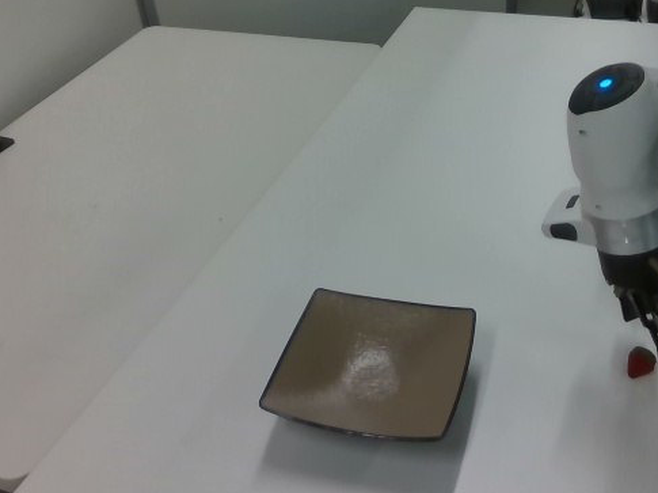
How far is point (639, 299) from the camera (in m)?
0.90
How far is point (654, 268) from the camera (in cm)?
86.0
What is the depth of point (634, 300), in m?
0.90
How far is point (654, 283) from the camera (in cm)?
87.0
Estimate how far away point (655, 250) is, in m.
0.85
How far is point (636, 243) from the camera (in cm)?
83.0
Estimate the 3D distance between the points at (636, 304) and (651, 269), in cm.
6.0
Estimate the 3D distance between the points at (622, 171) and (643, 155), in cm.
2.4
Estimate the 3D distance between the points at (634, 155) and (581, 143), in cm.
4.9
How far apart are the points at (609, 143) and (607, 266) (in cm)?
17.3
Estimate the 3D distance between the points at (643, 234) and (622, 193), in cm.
5.5
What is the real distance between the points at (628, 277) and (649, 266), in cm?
2.4
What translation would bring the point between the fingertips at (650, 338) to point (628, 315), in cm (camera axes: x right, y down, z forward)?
-1.6, -2.4, 3.0
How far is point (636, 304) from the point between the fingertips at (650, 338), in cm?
9.1
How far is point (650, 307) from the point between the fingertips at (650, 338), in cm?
10.1
